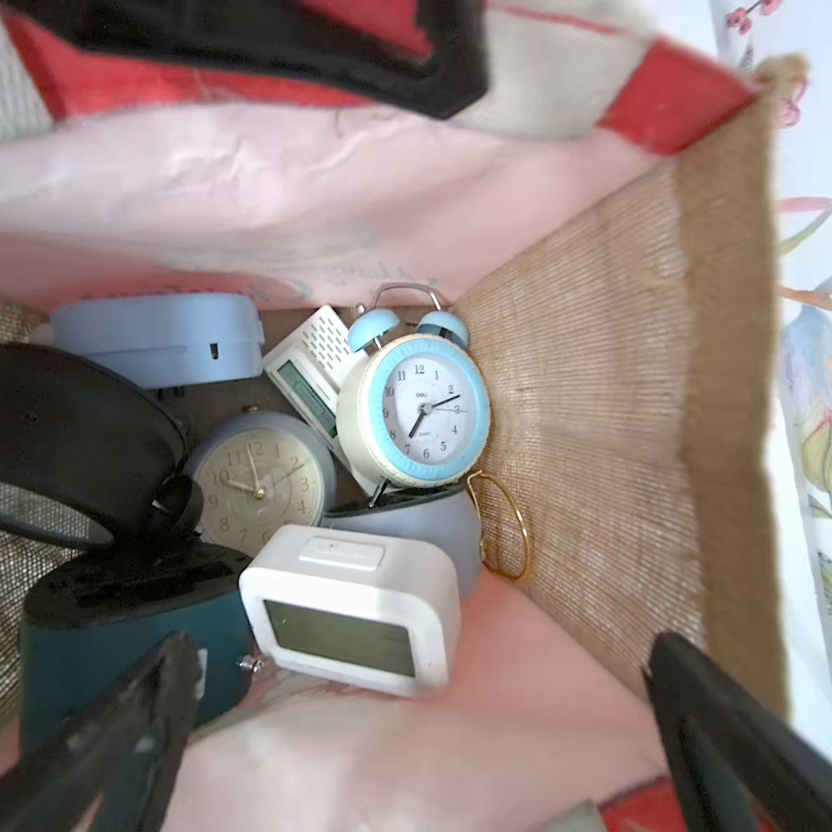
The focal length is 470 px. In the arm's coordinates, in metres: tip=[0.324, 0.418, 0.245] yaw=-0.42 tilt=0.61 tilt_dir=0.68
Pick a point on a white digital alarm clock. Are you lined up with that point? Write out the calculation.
White digital alarm clock: pixel (353, 611)
Going straight down, the gripper lands at: (357, 561)
Gap right in the image ≈ -0.002 m
Gap up in the image ≈ -0.015 m
Image right, in the arm's axes = (cos(yaw), sin(yaw)) = (cos(-0.42), sin(-0.42)) = (0.913, -0.408)
Image up, in the arm's axes = (-sin(yaw), cos(yaw)) = (0.408, 0.913)
Move = gap right × image right + gap up × image up = -0.002 × (0.913, -0.408) + (-0.015) × (0.408, 0.913) = (-0.008, -0.013) m
Goal = tip + move = (0.324, 0.418) + (-0.008, -0.013) = (0.316, 0.405) m
Distance to move = √((-0.008)² + (-0.013)²) = 0.015 m
Lined up (within 0.02 m)? 0.015 < 0.02, so yes
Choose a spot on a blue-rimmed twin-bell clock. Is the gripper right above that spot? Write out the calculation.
Blue-rimmed twin-bell clock: pixel (415, 410)
Going straight down, the gripper lands at: (357, 561)
Gap right in the image ≈ 0.046 m
Gap up in the image ≈ 0.057 m
Image right, in the arm's axes = (cos(yaw), sin(yaw)) = (cos(-0.42), sin(-0.42)) = (0.913, -0.408)
Image up, in the arm's axes = (-sin(yaw), cos(yaw)) = (0.408, 0.913)
Move = gap right × image right + gap up × image up = 0.046 × (0.913, -0.408) + 0.057 × (0.408, 0.913) = (0.065, 0.033) m
Goal = tip + move = (0.324, 0.418) + (0.065, 0.033) = (0.389, 0.451) m
Distance to move = √(0.065² + 0.033²) = 0.073 m
Lined up (within 0.02 m)? 0.073 ≥ 0.02, so no
